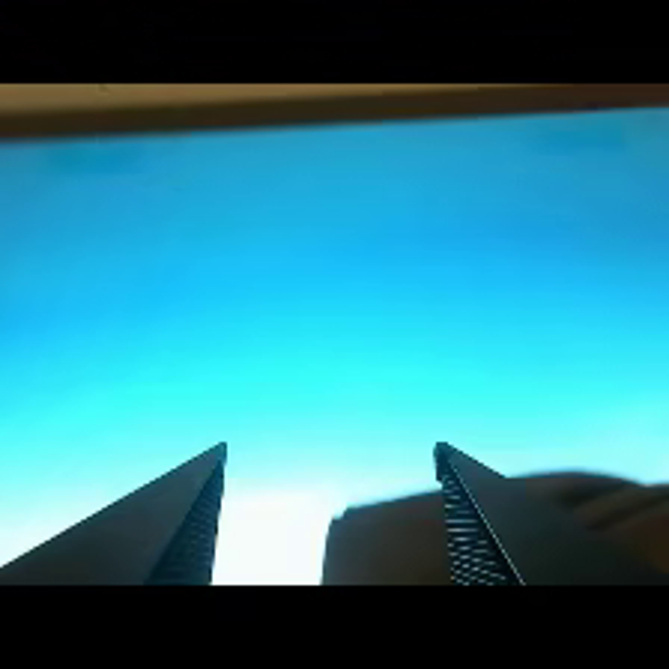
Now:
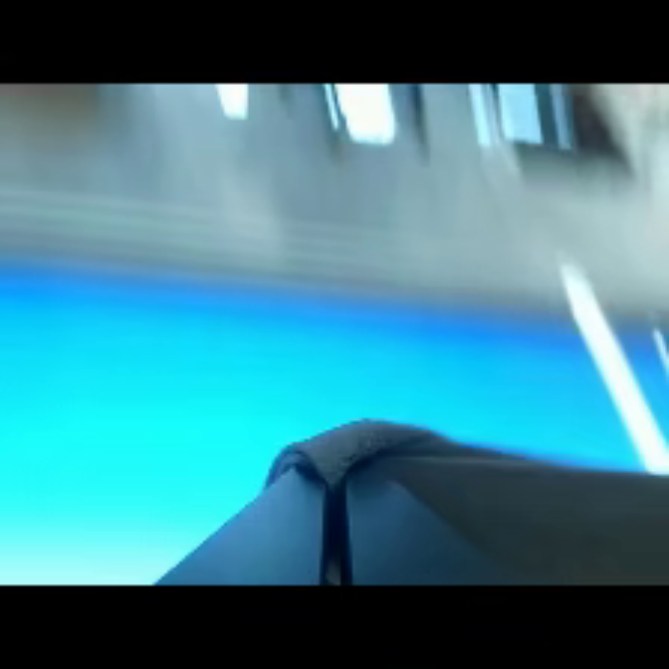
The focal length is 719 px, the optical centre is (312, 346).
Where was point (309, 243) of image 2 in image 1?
out of view
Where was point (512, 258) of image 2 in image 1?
out of view
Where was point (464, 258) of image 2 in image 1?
out of view
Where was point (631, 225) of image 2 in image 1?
out of view
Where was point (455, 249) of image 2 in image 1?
out of view
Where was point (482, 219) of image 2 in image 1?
out of view
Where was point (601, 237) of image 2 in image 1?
out of view
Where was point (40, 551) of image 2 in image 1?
out of view
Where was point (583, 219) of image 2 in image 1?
out of view
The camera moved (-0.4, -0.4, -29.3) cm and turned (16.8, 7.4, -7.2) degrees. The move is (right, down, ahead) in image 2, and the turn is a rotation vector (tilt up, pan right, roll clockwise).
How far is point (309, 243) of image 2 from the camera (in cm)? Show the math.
In image 1: out of view, so can't triangulate
Estimated depth ≈ 67.6 cm
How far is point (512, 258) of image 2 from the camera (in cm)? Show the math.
In image 1: out of view, so can't triangulate
Estimated depth ≈ 70.6 cm
